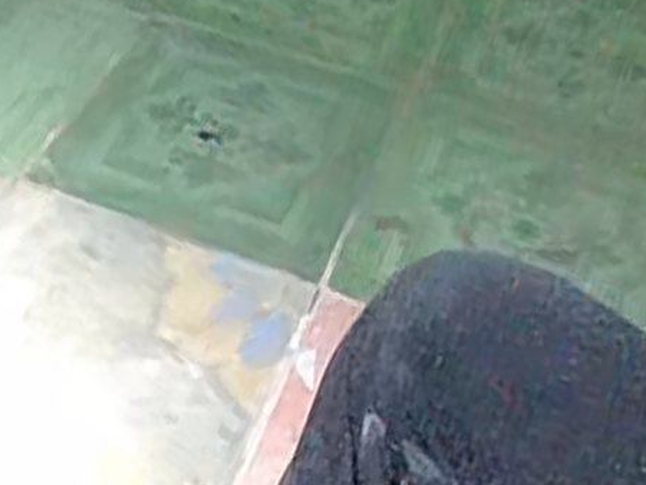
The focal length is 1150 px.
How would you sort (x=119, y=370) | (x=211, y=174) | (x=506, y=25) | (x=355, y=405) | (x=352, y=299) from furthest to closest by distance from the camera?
(x=506, y=25) > (x=211, y=174) > (x=352, y=299) > (x=119, y=370) > (x=355, y=405)

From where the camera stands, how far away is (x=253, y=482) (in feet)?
3.76

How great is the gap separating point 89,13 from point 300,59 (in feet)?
0.99

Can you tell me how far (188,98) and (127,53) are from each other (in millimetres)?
99

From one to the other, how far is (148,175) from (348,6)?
519 mm

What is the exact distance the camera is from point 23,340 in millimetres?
1195

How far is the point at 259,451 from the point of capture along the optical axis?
118.0cm

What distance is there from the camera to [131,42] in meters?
1.49

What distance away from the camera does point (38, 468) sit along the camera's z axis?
3.623 feet

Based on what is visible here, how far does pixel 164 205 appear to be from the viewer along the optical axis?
1.45 metres

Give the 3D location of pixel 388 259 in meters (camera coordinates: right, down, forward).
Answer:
(0.074, 0.018, 1.327)

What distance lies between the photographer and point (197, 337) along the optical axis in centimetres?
122.7

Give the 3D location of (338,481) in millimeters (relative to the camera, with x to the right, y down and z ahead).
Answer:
(6, 110, 544)

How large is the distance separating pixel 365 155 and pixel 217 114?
0.20 m

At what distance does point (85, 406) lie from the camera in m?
1.16

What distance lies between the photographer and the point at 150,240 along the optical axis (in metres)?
1.30

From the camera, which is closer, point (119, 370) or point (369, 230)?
point (119, 370)

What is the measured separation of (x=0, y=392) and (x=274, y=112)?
1.778 feet

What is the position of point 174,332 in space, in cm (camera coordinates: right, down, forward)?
(-15.8, 9.6, 122.5)

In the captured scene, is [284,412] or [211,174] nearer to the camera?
[284,412]

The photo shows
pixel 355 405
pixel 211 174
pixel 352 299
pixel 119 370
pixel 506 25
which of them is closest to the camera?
pixel 355 405

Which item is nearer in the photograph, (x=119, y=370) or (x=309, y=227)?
(x=119, y=370)

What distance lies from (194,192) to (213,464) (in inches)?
16.74
